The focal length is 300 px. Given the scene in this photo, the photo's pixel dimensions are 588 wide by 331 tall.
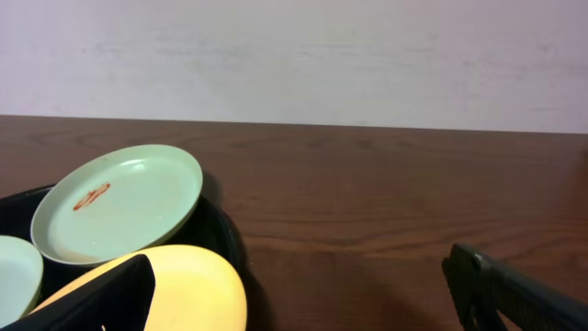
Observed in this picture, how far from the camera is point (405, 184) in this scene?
433mm

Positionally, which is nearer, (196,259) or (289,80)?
(196,259)

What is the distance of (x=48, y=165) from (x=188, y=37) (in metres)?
0.316

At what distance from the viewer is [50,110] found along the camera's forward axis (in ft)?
2.083

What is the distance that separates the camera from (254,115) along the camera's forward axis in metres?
0.617

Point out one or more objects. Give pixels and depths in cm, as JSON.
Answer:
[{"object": "back mint plate", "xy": [119, 202], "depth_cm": 35.7}, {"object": "yellow plate", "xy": [198, 281], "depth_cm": 25.3}, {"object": "round tray", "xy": [225, 233], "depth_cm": 31.4}]

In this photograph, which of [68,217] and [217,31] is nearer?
[68,217]

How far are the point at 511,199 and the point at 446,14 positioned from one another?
321 mm

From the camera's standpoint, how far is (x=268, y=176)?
1.471 feet

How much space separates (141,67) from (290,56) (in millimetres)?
292

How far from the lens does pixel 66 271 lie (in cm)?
28.0

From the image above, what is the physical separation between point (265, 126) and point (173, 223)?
32.6 cm

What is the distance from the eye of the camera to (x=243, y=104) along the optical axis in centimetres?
60.5

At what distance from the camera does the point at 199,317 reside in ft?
0.776

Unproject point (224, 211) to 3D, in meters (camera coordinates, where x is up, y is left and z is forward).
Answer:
(-0.059, 0.085, 0.380)

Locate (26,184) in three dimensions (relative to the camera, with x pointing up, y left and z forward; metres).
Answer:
(-0.029, 0.383, 0.426)

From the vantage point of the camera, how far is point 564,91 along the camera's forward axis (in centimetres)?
55.9

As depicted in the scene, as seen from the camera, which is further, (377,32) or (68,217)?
(377,32)
